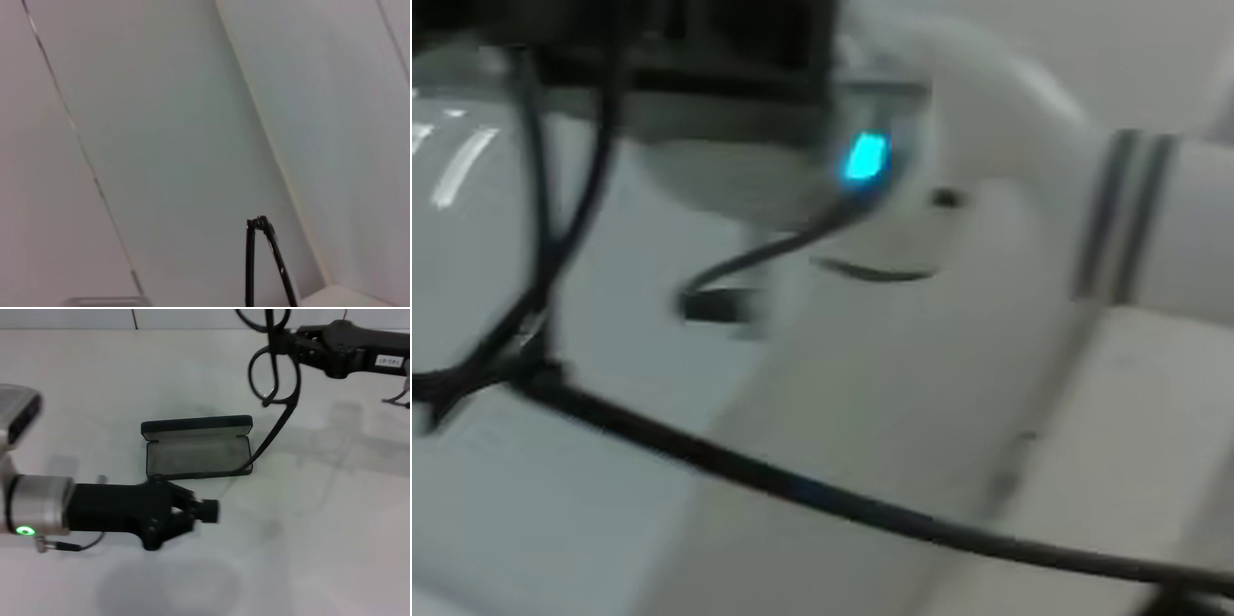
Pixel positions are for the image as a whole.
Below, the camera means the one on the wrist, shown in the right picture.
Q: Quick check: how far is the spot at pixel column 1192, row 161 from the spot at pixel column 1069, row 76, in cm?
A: 29.8 cm
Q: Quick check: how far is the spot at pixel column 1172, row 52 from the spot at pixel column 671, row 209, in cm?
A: 29.1 cm
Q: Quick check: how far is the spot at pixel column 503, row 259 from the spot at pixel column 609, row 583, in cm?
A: 18.1 cm
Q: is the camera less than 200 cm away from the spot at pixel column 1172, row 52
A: Yes
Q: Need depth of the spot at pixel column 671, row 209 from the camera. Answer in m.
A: 0.812 m
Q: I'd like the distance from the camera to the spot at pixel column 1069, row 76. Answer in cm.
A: 87.7 cm
